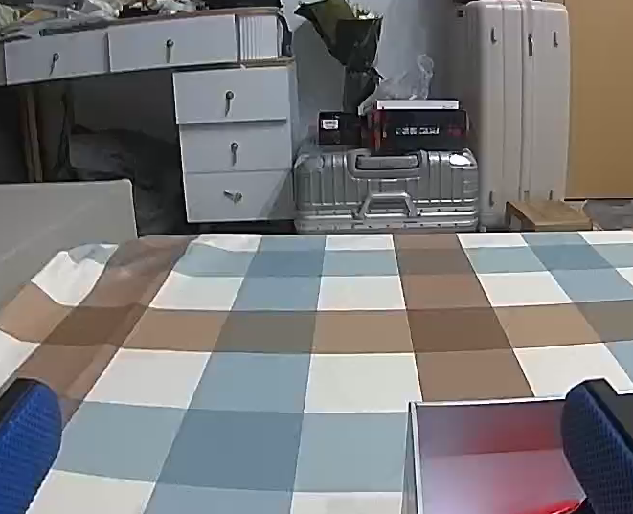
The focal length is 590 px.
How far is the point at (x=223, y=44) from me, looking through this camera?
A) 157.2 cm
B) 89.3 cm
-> A
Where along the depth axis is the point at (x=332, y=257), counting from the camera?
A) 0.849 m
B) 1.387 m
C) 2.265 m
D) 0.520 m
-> D
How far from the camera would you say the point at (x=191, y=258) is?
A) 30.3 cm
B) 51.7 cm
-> B
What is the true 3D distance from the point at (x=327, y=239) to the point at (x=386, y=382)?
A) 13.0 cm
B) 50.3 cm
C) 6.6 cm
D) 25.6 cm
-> D
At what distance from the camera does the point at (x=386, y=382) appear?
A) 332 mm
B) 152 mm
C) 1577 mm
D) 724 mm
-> A
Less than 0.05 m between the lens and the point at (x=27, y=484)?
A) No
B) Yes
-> A
